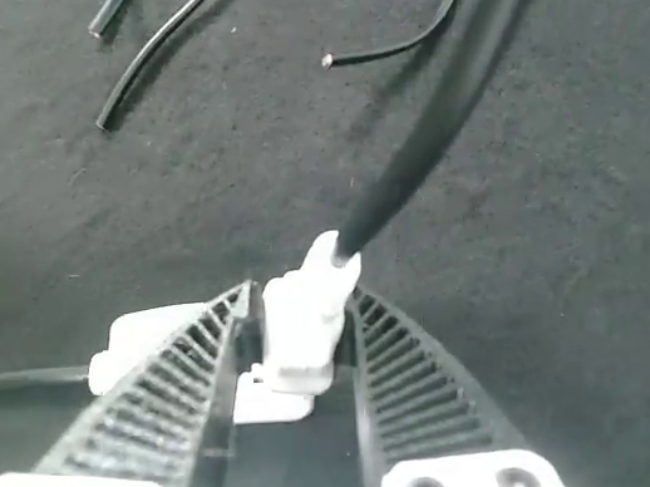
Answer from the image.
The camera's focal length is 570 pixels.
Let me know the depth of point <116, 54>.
Roughly 19.7 cm.
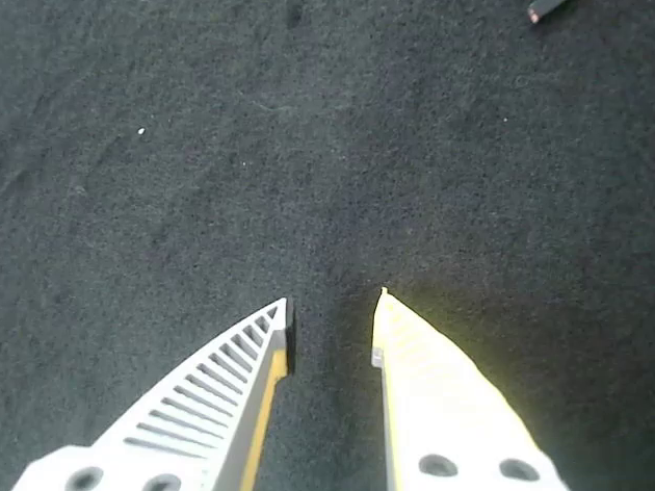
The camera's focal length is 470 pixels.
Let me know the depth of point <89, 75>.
Roughly 16.3 cm.
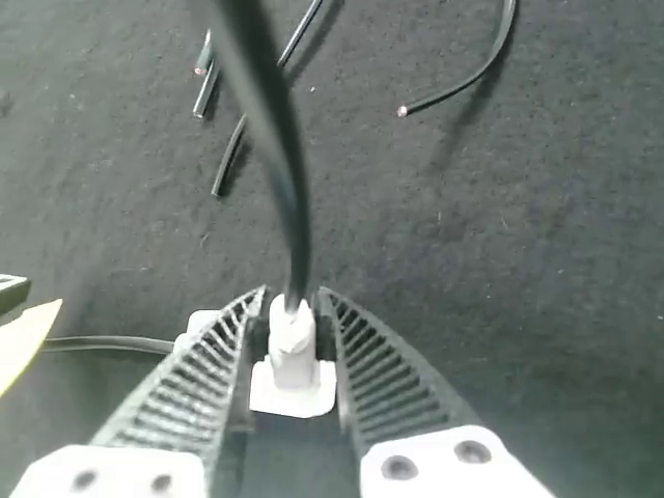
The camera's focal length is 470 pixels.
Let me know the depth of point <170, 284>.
Roughly 18.2 cm.
